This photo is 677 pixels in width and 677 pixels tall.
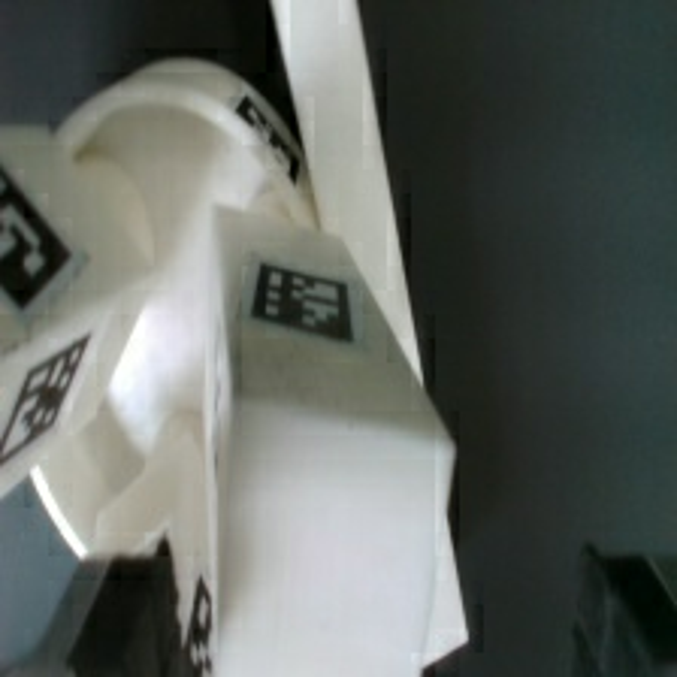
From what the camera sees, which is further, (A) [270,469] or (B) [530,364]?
(B) [530,364]

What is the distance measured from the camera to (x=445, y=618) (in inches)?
6.55

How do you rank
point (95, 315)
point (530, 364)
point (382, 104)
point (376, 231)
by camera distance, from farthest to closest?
point (530, 364) → point (382, 104) → point (376, 231) → point (95, 315)

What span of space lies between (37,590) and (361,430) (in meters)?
0.185

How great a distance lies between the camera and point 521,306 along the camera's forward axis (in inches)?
6.86

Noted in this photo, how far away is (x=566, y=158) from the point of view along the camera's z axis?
0.163 m

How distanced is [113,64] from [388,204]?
0.093m

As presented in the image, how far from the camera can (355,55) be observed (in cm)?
12.7

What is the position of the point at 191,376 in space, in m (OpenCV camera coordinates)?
(-0.053, 0.009, 0.168)

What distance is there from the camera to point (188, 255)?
159 mm

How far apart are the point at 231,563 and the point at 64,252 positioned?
0.220 ft

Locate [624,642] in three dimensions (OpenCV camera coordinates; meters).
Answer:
(0.043, 0.026, 0.072)

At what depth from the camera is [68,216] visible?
12.0 centimetres

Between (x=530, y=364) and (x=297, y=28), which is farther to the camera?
(x=530, y=364)

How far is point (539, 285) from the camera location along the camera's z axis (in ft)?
0.567

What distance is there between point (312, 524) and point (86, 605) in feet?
0.112

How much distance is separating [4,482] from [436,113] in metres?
0.135

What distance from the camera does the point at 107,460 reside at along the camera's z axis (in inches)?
6.76

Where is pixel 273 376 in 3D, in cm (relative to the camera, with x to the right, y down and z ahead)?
(-1.1, 0.4, 7.8)

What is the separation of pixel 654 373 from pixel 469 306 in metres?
0.073

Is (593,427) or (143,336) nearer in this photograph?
(143,336)

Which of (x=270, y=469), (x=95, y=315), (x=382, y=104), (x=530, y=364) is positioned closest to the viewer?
(x=270, y=469)

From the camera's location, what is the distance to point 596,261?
0.171 meters
